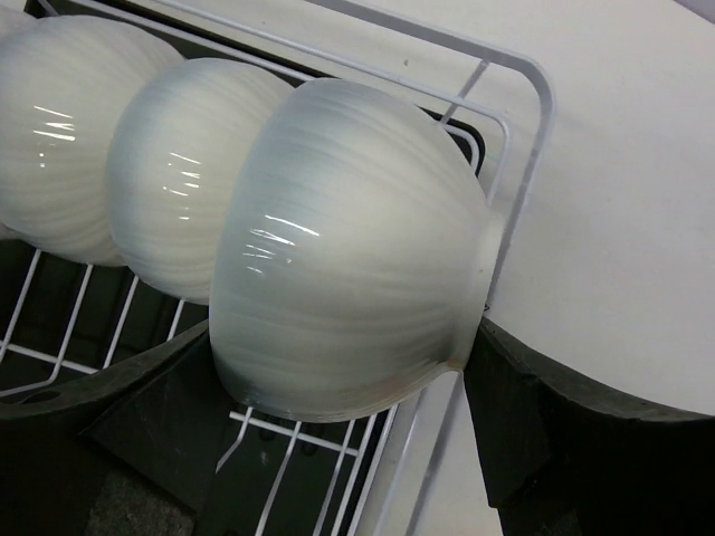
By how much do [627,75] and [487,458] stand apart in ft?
1.132

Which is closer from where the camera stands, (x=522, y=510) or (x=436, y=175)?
(x=522, y=510)

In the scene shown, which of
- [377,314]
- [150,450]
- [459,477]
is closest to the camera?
[150,450]

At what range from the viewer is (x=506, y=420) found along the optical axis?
9.8 centimetres

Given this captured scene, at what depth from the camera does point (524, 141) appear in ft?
1.089

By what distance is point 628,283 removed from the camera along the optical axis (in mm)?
338

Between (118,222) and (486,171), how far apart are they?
0.251m

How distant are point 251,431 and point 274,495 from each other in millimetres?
44

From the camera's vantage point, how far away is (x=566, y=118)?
33.5 cm

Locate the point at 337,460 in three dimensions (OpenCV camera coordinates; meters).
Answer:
(-0.017, 0.121, 0.271)

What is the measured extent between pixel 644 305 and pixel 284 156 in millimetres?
336

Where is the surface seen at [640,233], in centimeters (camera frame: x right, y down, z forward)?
(21.3, -2.5, 33.8)

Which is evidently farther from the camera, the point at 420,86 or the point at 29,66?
the point at 420,86

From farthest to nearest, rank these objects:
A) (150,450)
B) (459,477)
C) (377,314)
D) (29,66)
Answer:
(459,477) → (29,66) → (377,314) → (150,450)

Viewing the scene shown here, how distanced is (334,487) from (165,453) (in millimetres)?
207

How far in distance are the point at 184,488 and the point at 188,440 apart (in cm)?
1.1

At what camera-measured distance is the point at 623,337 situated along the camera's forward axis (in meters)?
0.337

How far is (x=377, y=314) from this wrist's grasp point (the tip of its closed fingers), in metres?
0.043

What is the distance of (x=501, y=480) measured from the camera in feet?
0.336

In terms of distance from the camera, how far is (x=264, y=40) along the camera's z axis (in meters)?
0.320

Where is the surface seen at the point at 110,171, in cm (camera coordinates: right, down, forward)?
(-10.1, -3.7, 17.2)

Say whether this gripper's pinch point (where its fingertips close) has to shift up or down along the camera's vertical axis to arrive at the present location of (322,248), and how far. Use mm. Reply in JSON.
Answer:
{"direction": "up", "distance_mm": 23}

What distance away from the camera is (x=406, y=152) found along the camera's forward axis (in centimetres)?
11.3

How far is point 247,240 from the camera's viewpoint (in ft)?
0.344

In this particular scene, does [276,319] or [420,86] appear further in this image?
[420,86]

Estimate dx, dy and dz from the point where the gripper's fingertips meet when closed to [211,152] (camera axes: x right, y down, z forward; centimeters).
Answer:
(-5.3, -6.2, 1.7)

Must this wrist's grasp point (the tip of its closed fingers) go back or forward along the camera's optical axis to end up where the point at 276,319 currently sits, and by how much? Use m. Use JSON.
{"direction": "back", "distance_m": 0.044}
